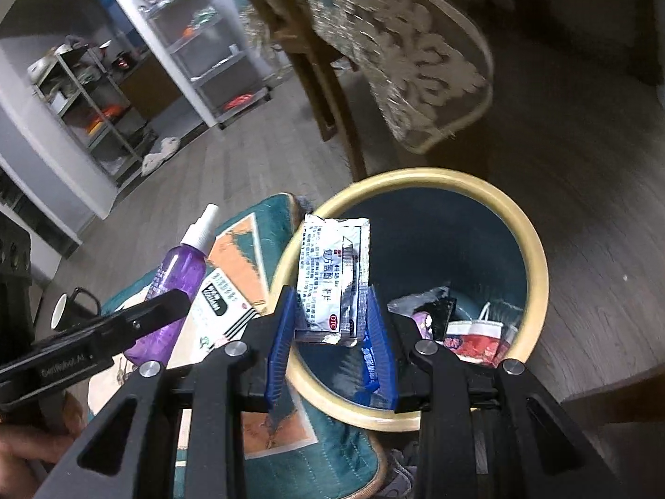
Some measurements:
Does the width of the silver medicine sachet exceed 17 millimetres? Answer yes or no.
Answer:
Yes
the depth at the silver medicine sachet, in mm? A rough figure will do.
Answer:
120
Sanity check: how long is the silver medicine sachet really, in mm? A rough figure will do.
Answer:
55
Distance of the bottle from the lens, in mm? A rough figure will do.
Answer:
166
